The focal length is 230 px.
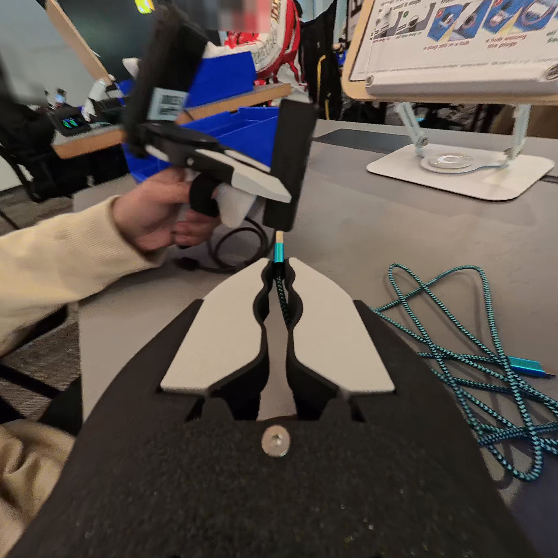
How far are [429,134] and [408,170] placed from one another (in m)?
0.217

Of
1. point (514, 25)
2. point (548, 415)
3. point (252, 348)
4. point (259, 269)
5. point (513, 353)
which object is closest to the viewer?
point (252, 348)

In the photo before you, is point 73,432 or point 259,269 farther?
point 73,432

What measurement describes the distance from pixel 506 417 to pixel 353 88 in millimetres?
438

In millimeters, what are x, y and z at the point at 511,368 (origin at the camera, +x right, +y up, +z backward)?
(149, -57, -150)

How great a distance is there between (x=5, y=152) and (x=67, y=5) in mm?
2192

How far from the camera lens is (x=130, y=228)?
254mm

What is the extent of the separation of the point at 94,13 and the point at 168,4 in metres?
4.029

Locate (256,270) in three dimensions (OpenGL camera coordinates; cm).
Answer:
(-1.1, 0.4, -11.3)

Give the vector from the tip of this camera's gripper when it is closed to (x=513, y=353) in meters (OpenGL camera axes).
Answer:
(0.170, -0.063, -0.025)

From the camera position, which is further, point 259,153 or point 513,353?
point 259,153

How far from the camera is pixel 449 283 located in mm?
222

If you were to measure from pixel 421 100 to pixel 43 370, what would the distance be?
1.673m

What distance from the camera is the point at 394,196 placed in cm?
35.3

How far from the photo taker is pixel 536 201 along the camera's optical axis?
0.291 m

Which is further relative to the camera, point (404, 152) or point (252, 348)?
point (404, 152)

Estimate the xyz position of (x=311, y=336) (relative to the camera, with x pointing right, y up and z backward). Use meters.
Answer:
(0.011, -0.019, -0.079)

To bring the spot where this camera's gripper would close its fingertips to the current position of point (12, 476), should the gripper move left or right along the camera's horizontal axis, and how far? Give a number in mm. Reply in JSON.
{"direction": "left", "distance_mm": 267}

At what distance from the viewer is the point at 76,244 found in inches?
9.80

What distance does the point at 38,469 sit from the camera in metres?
0.250

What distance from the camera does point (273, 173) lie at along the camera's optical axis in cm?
21.7

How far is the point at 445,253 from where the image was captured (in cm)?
25.1

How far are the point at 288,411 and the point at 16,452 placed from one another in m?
0.324

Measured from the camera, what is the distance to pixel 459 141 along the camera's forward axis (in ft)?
1.521

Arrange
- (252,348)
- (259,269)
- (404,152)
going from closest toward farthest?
(252,348)
(259,269)
(404,152)

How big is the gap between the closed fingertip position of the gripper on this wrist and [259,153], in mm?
350

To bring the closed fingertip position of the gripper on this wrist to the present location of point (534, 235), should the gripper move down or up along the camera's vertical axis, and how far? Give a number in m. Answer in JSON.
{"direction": "up", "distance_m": 0.037}
